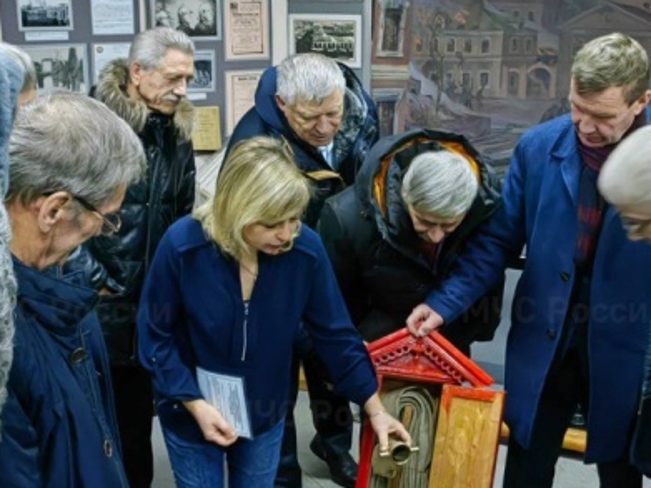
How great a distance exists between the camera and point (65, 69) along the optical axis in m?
4.17

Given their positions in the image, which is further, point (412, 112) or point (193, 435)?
point (412, 112)

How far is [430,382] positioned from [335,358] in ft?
1.10

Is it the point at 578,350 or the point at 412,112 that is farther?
the point at 412,112

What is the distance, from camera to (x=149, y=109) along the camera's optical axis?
3165 millimetres

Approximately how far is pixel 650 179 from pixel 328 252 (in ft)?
4.58

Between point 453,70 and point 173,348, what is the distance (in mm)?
2620

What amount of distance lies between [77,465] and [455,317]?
1.55 m

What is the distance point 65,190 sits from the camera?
1554 mm

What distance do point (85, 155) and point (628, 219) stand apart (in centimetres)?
130

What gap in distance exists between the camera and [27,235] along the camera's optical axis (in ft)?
5.09

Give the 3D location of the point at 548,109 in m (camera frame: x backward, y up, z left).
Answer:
(-4.25, 0.72, -1.20)

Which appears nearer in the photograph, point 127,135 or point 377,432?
point 127,135

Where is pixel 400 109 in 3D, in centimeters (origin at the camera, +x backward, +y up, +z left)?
(-457, 76, -43)

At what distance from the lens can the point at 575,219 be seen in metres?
2.49

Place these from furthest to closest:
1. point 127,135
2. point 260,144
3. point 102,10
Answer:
point 102,10
point 260,144
point 127,135

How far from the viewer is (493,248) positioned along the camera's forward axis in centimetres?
276

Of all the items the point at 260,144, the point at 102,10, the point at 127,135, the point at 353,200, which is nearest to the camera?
the point at 127,135

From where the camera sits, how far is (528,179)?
8.65 ft

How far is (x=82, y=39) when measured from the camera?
13.8 feet

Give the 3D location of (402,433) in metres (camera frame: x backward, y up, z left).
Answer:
(-2.46, -0.60, -0.24)

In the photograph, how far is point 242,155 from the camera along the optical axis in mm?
2326

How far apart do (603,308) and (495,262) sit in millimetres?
444
